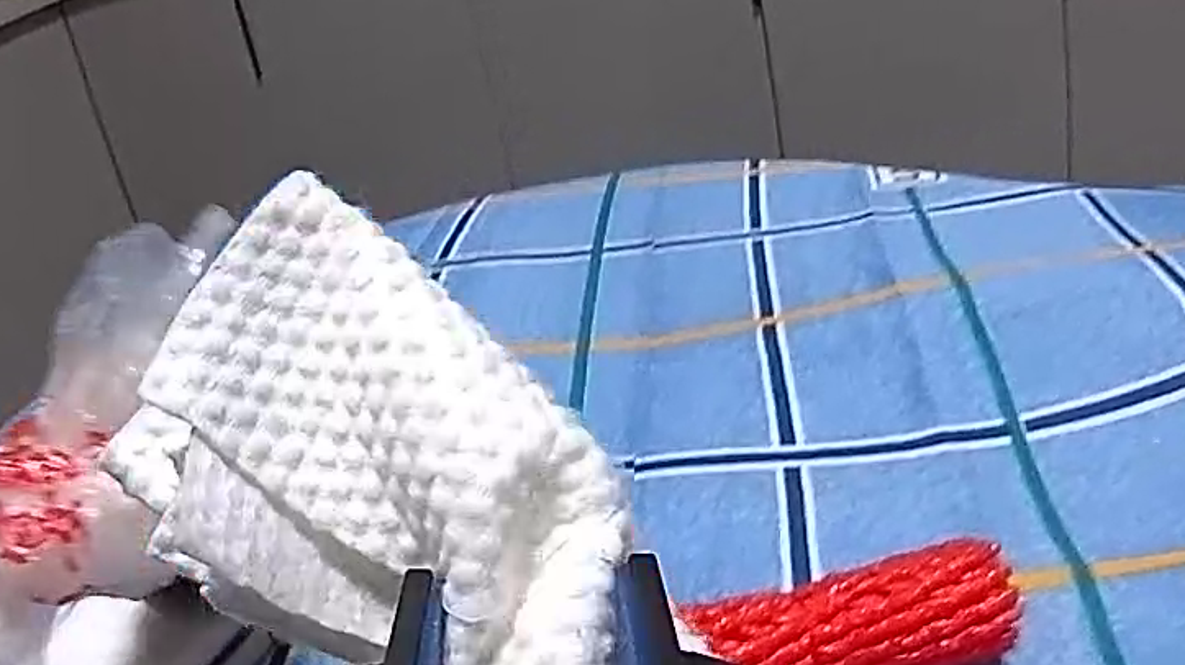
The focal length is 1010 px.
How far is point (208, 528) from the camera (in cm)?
12.7
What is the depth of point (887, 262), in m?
0.401
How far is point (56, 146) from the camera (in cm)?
171.5
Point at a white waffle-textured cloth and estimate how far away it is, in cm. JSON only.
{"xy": [333, 429], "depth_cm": 12.9}
